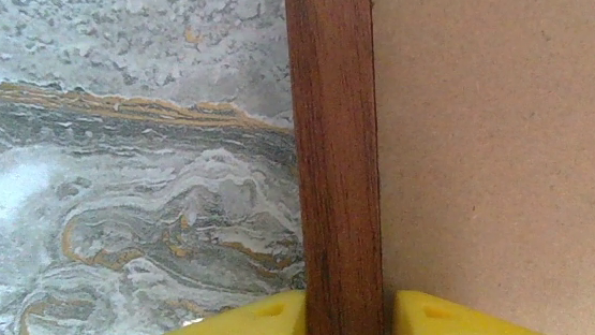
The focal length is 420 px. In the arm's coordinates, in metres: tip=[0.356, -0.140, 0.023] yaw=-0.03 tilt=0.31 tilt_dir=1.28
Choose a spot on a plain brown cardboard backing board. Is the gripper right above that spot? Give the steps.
Plain brown cardboard backing board: at (529, 15)
Going straight down, the gripper lands at: (353, 313)
Offset right in the picture ≈ 0.036 m
Offset up in the picture ≈ 0.064 m
Picture right, in the arm's axes = (cos(yaw), sin(yaw)) = (cos(-0.03), sin(-0.03)) = (1.000, -0.030)
Picture up, in the arm's axes = (-sin(yaw), cos(yaw)) = (0.030, 1.000)
Move = offset right × picture right + offset up × picture up = 0.036 × (1.000, -0.030) + 0.064 × (0.030, 1.000) = (0.038, 0.063) m
Target = tip + move = (0.356, -0.140) + (0.038, 0.063) = (0.394, -0.077) m
Distance to move = √(0.038² + 0.063²) = 0.074 m
Lined up (within 0.02 m)? 0.074 ≥ 0.02, so no
